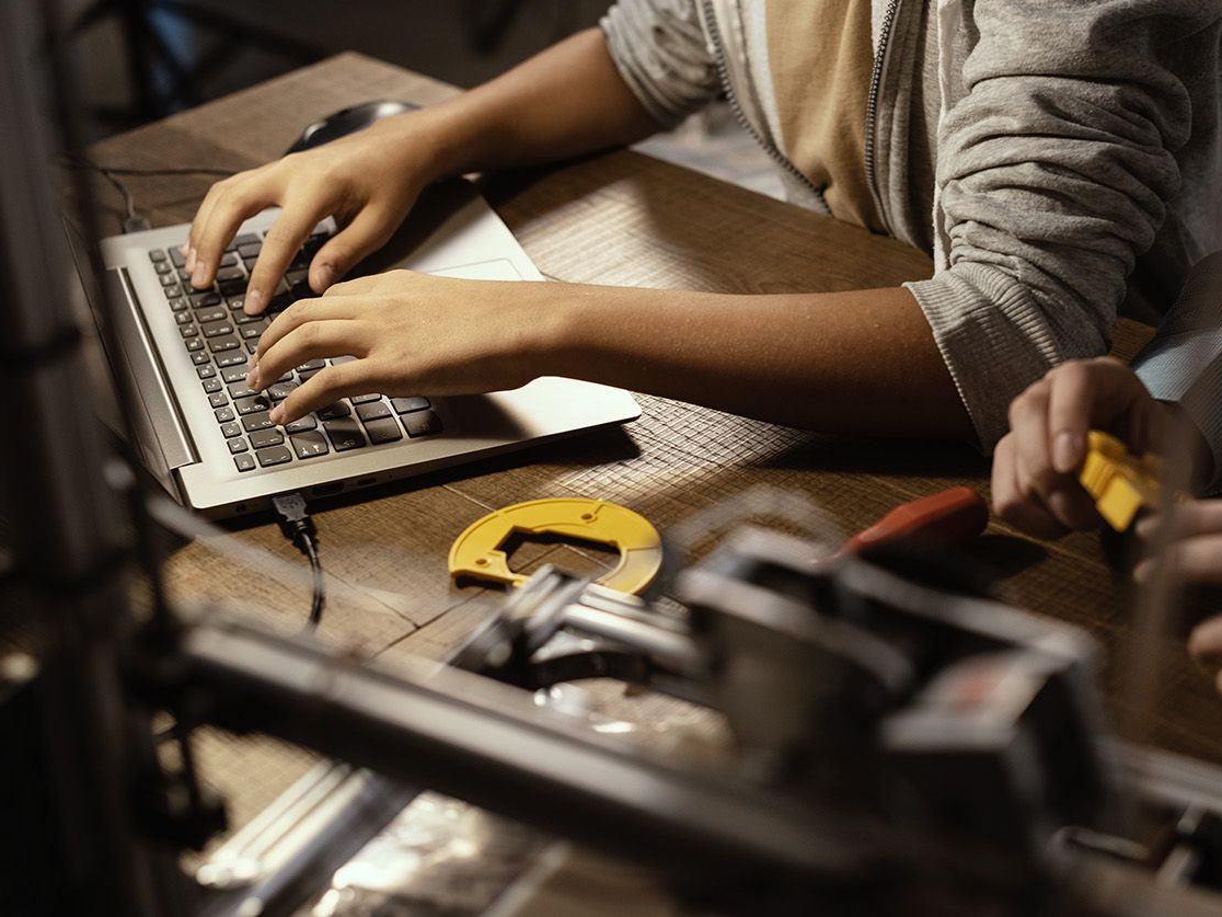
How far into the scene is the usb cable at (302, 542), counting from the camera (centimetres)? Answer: About 118.5 centimetres from the camera.
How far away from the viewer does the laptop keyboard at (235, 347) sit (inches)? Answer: The camera is 53.8 inches from the laptop keyboard at (235, 347).
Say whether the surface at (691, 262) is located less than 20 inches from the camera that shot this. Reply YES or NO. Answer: NO
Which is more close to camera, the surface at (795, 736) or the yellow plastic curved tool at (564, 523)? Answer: The surface at (795, 736), by the look of it.
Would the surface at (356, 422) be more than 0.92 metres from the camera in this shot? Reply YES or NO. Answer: YES
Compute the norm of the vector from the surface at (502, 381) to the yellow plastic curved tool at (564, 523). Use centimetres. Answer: Best guess: 12.9 centimetres.
